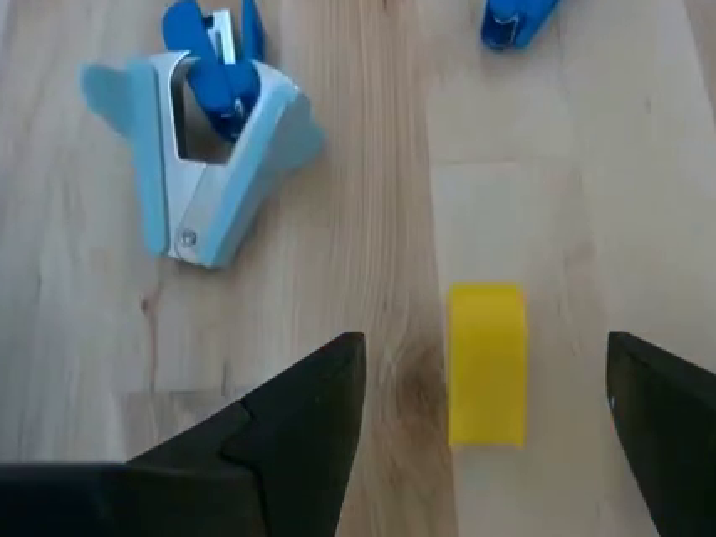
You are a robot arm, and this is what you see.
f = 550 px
How wide does the small yellow stapler measure? Measure in centimetres. Don't use digits. Answer: Two centimetres
Estimate the actual length of the small yellow stapler. Measure in centimetres. Don't use digits. Answer: Four centimetres
How far is the light-blue stapler remover from where the picture was taken? Measure in centimetres. Don't use digits. Answer: Sixteen centimetres
